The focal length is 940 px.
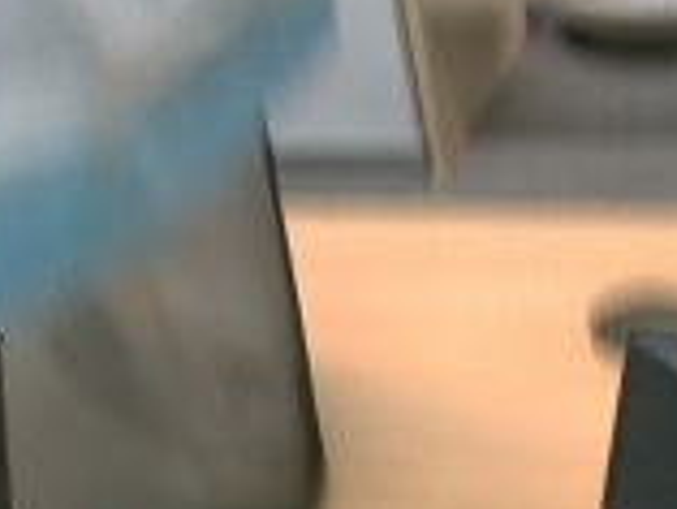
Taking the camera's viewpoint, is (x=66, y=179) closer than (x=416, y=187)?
Yes

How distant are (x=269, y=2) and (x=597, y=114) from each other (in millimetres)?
1679

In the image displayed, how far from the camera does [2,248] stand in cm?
16.9

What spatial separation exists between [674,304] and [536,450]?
10.2 centimetres

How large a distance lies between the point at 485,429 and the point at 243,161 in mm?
160

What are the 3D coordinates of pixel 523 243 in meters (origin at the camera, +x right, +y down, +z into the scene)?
(0.088, -0.004, 0.472)

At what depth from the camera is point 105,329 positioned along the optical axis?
0.236 metres

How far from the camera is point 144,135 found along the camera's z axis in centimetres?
18.3

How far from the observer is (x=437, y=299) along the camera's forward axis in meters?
0.448

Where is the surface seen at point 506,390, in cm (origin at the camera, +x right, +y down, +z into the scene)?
(6.7, 5.6, 38.7)

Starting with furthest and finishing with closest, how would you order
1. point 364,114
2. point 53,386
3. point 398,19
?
1. point 364,114
2. point 398,19
3. point 53,386

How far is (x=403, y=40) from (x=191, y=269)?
1.427 m

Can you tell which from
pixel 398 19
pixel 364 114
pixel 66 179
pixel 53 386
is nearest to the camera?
pixel 66 179

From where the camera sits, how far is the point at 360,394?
0.402 metres

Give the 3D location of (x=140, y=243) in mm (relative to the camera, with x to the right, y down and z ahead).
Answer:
(-41, -2, 190)

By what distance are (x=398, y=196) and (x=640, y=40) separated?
0.659m

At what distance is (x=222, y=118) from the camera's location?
0.206 meters

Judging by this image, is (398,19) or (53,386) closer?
(53,386)

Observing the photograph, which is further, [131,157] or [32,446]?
[32,446]

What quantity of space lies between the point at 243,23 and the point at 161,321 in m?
0.086

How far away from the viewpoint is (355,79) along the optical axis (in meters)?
1.699

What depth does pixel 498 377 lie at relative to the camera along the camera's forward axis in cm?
39.4

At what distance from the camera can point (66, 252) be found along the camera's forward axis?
0.177 metres
